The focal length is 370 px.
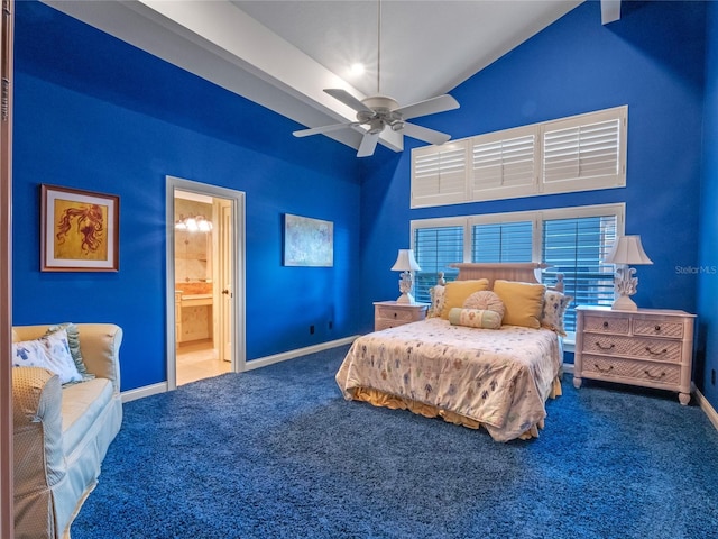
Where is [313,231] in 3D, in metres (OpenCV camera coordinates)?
(-0.62, -0.51, 5.04)

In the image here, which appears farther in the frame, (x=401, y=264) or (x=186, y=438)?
(x=401, y=264)

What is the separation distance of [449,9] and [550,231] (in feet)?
8.32

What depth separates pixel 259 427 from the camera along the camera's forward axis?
107 inches

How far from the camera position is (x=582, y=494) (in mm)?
1897

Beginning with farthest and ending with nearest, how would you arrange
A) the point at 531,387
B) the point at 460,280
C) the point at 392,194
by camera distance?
the point at 392,194, the point at 460,280, the point at 531,387

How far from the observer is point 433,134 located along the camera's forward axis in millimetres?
2986

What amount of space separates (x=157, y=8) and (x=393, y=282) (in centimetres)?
401

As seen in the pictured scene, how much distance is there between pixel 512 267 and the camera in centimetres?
421

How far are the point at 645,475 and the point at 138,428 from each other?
10.6 feet

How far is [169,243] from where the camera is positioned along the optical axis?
3.52 meters

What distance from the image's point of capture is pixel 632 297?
12.5ft

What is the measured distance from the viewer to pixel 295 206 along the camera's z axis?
4.83m

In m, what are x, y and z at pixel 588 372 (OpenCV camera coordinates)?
(2.21, 0.99, 3.56)

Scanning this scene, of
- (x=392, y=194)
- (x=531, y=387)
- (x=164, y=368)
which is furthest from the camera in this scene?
(x=392, y=194)

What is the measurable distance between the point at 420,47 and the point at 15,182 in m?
3.78

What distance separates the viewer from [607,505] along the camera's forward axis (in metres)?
1.81

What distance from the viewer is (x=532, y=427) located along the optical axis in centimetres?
250

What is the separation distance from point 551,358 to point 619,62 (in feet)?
10.4

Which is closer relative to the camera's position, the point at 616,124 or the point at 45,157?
the point at 45,157

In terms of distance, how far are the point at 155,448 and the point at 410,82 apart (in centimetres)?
445

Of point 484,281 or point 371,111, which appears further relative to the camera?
point 484,281

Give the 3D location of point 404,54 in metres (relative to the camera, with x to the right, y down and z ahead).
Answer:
(0.49, -2.30, 3.96)
